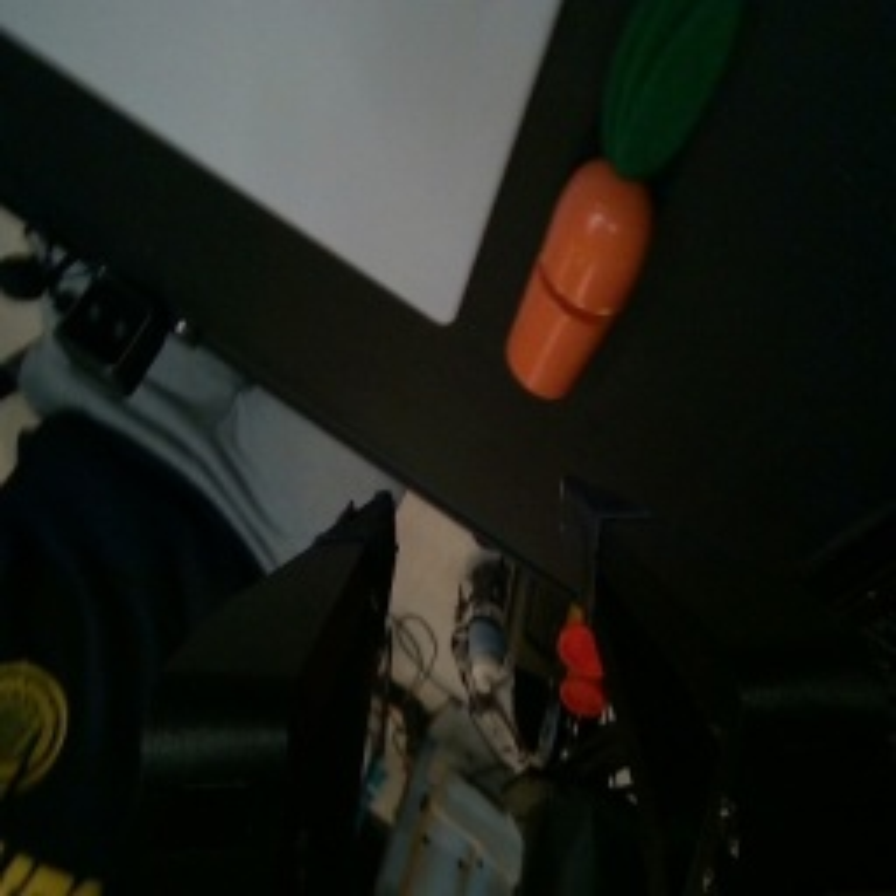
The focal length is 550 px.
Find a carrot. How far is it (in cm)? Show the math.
Pixel: (579, 274)
Opposite edges: (538, 265), (624, 302)
Size in pixels = sqrt((624 - 538)^2 + (302 - 265)^2) = 94 px
Physical size: about 3.5 cm
Distance = focal length * physical size / size in pixels = 550 * 3.5 / 94 = 20.5 cm
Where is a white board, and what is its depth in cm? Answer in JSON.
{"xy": [316, 106], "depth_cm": 22.5}
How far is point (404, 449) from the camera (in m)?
0.31
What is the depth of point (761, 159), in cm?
18.9
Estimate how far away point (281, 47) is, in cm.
21.6
